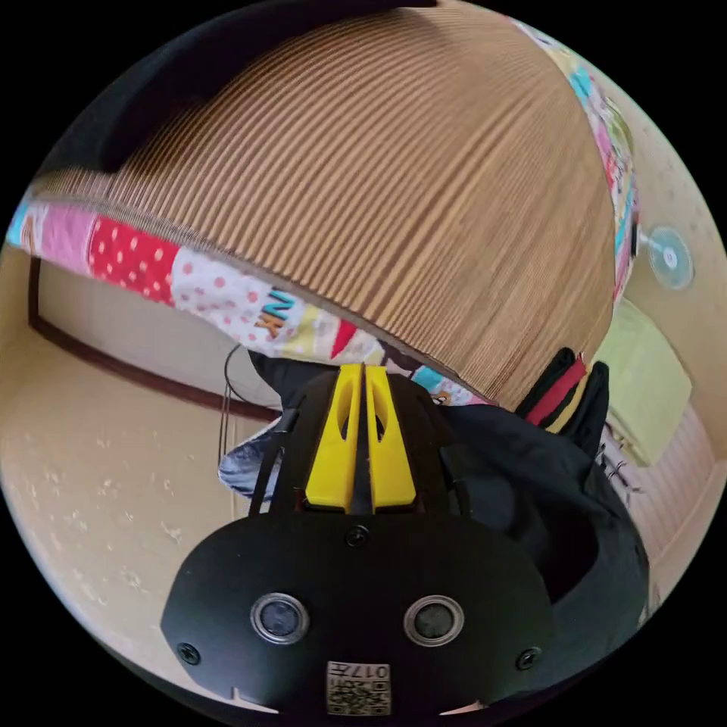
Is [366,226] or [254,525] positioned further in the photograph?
[366,226]

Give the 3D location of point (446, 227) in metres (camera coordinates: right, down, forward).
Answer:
(0.091, -0.166, 0.203)

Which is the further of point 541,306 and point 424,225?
point 541,306

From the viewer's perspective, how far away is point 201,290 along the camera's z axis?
0.151 metres

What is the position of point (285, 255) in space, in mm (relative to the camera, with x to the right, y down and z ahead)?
(-71, -101, 162)

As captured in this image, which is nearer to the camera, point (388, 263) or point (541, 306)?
point (388, 263)

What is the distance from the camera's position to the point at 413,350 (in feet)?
0.936

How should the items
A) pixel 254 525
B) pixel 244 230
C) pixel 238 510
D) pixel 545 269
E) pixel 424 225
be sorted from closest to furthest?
pixel 254 525, pixel 244 230, pixel 424 225, pixel 545 269, pixel 238 510

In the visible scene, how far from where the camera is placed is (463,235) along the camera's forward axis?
0.703ft

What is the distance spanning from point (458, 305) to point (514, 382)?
0.387 m

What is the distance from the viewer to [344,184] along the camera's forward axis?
143 mm

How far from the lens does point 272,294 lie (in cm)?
17.8

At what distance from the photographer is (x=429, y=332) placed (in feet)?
0.919

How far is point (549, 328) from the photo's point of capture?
450 millimetres

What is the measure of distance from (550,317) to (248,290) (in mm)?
638

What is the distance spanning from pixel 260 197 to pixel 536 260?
17.20 inches

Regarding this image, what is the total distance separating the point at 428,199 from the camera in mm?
176

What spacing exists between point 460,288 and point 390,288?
108 mm

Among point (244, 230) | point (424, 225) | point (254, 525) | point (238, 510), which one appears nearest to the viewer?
point (254, 525)

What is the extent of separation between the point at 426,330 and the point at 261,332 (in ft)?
0.663

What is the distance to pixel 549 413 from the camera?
61.2cm

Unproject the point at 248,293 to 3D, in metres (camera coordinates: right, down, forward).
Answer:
(-0.107, -0.071, 0.168)

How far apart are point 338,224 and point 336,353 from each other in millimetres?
136
